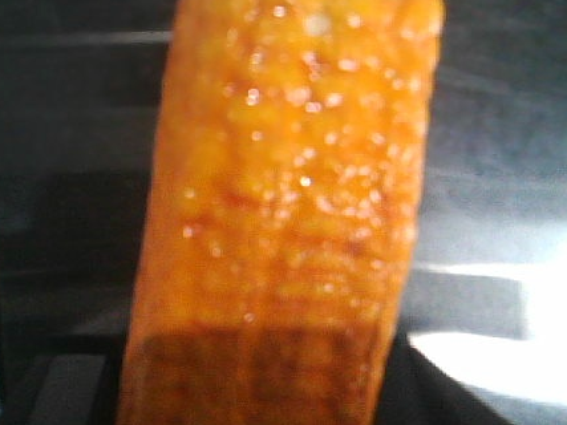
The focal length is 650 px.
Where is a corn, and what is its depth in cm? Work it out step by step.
Location: (303, 53)
Edge pixels: (147, 220), (409, 258)
Size in the image = √((409 − 147)² + (258 − 220)²) = 265 px
Real size ≈ 3.6 cm
Distance = focal length × real size / size in the image = 650 × 3.6 / 265 = 8.8 cm
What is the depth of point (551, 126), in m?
0.118
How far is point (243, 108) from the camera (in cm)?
8.3
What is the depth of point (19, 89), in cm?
11.8
